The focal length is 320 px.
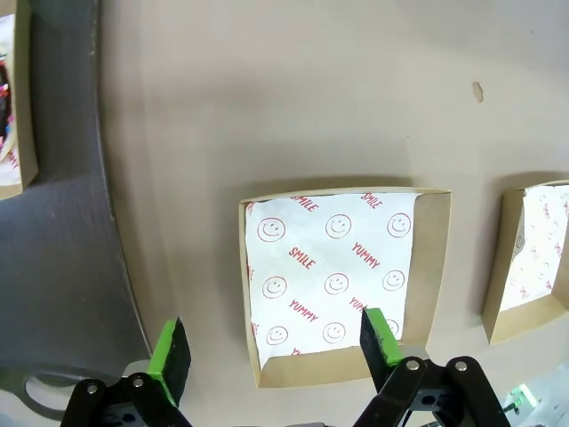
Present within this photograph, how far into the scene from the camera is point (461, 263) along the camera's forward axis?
23.6cm

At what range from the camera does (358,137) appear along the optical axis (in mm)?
200

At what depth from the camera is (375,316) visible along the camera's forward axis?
0.407 ft

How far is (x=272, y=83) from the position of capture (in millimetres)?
185

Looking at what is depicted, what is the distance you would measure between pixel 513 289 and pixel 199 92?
31.8 cm

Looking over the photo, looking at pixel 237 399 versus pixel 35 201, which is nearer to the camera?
pixel 35 201

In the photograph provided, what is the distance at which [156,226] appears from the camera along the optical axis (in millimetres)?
204

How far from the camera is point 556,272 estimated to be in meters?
0.255

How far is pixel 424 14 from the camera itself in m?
0.177

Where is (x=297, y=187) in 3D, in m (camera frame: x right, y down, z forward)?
(0.009, -0.019, 0.205)

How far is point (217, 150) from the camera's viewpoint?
0.194 m

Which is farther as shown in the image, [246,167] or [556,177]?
[556,177]

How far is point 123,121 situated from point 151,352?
17.8 cm

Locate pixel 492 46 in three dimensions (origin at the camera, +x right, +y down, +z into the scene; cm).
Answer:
(16.2, -13.2, 18.6)

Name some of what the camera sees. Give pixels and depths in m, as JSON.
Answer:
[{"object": "box", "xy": [433, 258], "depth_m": 0.208}]

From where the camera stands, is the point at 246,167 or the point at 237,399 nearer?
the point at 246,167

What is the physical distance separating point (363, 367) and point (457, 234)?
0.422 feet

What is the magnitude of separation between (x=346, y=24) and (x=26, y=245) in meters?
0.283
